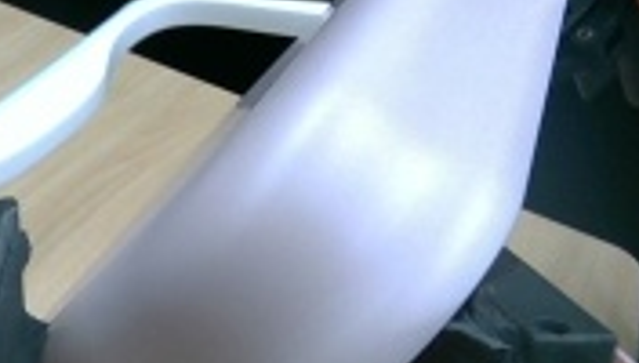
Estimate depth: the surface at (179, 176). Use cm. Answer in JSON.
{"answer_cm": 54.8}

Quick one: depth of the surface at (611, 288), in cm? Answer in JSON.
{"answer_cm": 57.1}

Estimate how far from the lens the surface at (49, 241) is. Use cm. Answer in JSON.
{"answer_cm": 45.6}

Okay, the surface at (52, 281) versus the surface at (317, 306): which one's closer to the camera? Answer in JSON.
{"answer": "surface at (317, 306)"}

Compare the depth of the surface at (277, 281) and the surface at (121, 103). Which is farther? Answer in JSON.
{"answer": "surface at (121, 103)"}

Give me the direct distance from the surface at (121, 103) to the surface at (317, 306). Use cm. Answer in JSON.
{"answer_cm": 54.6}

